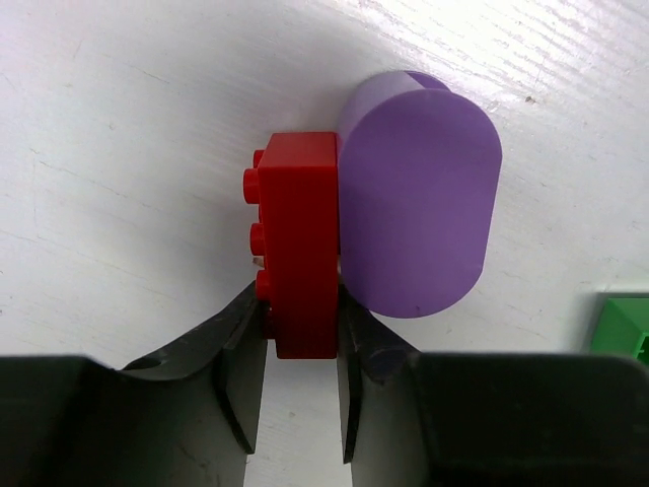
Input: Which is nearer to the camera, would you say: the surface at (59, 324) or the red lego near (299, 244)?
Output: The red lego near (299, 244)
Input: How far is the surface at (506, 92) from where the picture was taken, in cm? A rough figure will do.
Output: About 11 centimeters
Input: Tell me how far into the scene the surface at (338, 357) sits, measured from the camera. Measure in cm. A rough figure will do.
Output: About 13 centimeters
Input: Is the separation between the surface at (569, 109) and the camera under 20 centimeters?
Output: Yep
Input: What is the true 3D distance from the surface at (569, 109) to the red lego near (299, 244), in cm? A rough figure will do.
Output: About 9 centimeters
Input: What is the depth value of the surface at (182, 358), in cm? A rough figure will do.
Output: About 8 centimeters
